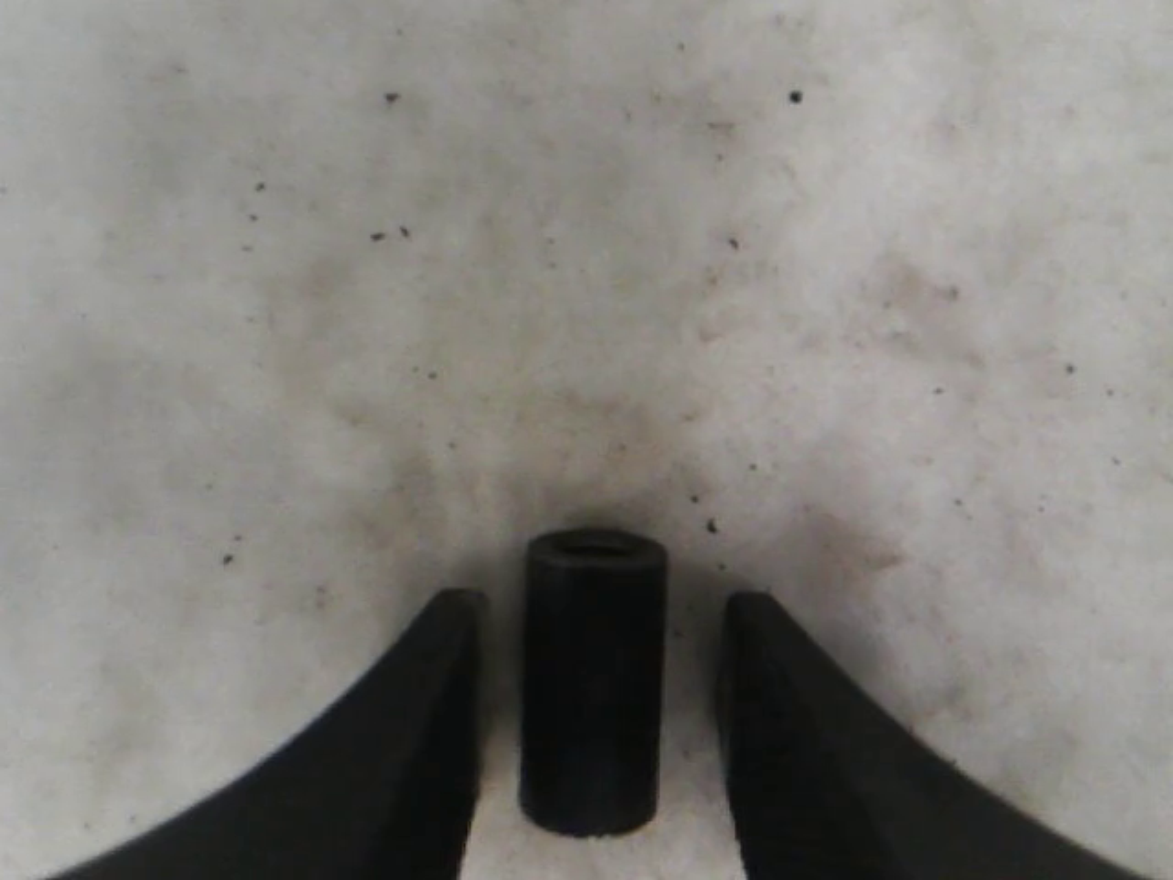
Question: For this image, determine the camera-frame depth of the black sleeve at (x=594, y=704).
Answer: ~112 mm

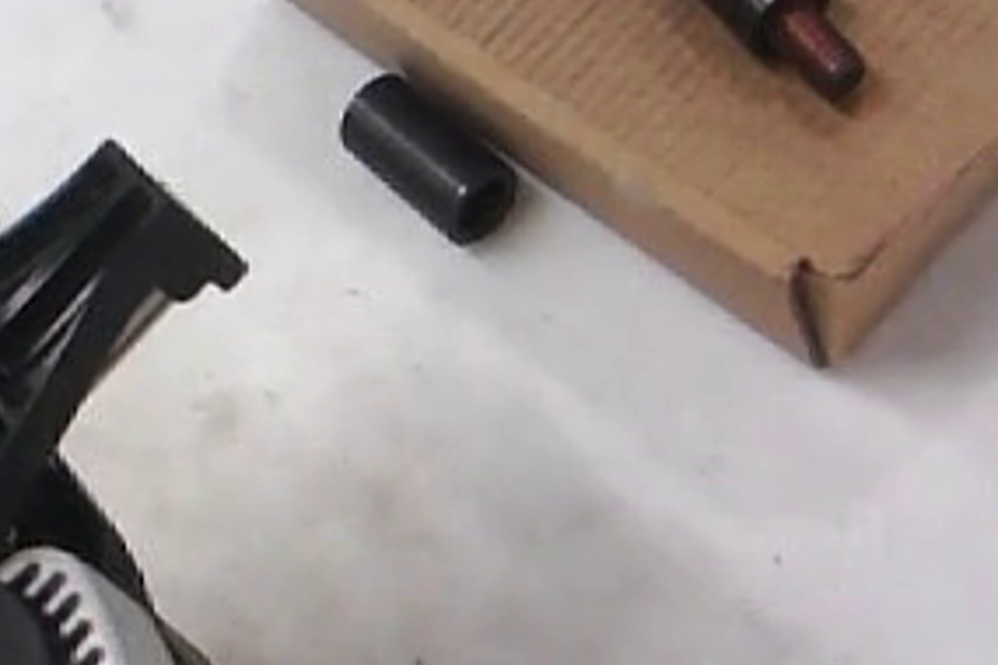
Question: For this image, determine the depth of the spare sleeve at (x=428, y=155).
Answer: ~322 mm

